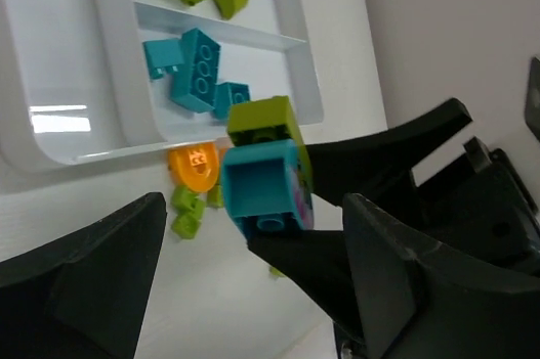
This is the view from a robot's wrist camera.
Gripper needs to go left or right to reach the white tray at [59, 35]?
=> left
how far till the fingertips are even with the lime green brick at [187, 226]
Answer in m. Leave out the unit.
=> 0.078
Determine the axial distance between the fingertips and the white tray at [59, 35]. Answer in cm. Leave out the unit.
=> 14.6
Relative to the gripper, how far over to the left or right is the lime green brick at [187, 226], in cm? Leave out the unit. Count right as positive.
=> -6.4
